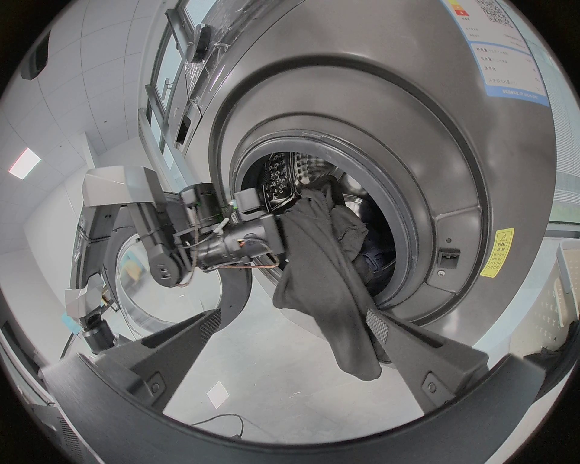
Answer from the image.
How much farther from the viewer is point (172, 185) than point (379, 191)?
approx. 2464 millimeters
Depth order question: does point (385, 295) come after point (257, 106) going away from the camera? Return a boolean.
true
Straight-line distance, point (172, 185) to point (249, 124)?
approx. 3414 millimeters
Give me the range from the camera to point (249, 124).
approx. 173 millimeters
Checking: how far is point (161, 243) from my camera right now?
approx. 179 millimeters
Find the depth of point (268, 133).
approx. 165 millimeters
